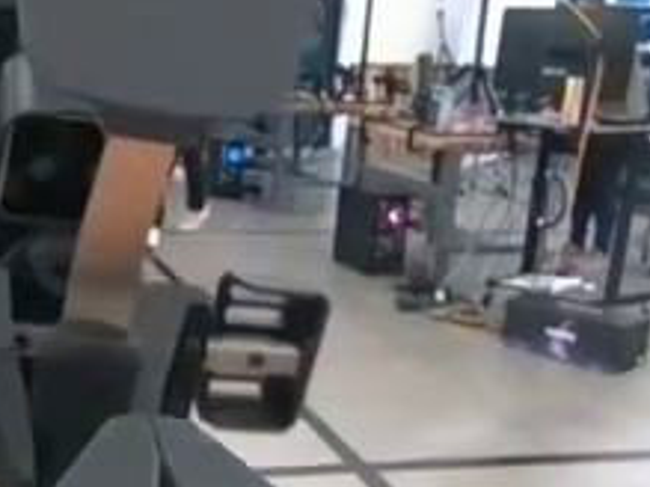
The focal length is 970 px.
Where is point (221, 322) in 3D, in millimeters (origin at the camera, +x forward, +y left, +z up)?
(328, 36, -27)

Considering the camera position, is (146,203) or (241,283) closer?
(146,203)

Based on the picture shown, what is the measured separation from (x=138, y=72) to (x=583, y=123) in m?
4.69

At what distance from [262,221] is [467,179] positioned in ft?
5.06

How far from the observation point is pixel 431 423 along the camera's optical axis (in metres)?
3.65

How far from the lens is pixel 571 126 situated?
15.653 feet

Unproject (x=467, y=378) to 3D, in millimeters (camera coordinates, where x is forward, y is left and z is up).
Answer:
(4184, -550, -558)

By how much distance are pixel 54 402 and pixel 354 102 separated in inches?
249.45

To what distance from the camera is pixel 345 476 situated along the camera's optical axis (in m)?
3.16

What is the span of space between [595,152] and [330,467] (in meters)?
2.39

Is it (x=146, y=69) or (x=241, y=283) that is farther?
(x=241, y=283)

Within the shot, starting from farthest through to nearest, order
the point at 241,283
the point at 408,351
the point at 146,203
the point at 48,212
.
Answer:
1. the point at 408,351
2. the point at 241,283
3. the point at 48,212
4. the point at 146,203

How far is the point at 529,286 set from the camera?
4.82m

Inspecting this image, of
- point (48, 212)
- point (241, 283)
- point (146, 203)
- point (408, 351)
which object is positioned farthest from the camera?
point (408, 351)

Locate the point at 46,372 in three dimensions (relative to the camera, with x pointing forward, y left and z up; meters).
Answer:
(0.235, 0.070, -0.033)

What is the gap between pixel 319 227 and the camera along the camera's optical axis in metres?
6.67

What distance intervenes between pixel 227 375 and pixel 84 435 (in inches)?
3.73

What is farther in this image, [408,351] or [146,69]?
[408,351]

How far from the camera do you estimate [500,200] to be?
5.79 m

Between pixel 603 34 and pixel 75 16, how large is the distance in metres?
4.73

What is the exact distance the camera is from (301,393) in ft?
1.13

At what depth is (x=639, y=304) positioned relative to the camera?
187.34 inches

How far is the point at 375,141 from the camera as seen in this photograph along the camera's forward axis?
5.92 metres
